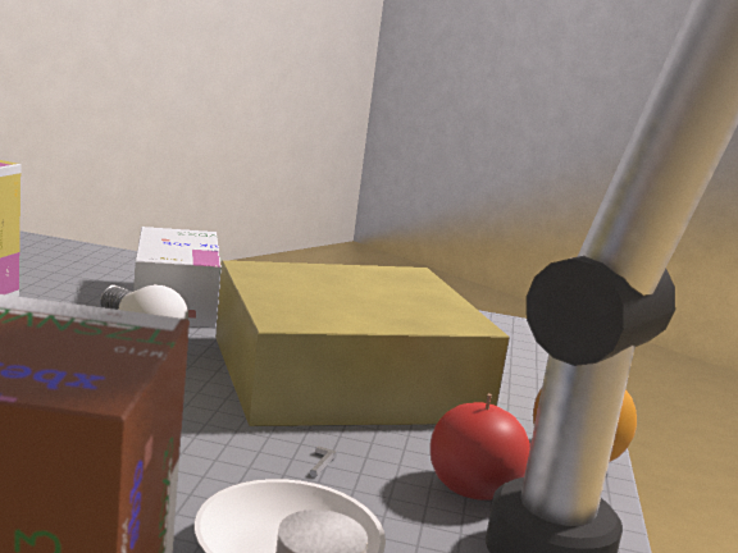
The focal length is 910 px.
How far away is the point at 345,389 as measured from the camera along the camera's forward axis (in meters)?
0.661

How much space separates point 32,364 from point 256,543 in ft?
1.034

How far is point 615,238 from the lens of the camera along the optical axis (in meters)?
0.462

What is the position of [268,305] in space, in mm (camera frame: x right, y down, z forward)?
(-76, 22, 684)

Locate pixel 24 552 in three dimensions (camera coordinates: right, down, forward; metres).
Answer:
(-0.080, 0.064, 0.206)

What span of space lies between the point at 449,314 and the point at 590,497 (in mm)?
239

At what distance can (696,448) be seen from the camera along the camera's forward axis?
8.259ft

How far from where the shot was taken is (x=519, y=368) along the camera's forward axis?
2.731 ft

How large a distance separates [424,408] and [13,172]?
354 mm

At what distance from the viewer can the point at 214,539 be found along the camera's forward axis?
0.491 metres

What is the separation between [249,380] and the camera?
25.64 inches

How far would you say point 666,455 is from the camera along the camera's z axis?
8.048ft

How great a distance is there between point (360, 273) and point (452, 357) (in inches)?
6.00

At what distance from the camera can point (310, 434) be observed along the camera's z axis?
2.130 ft
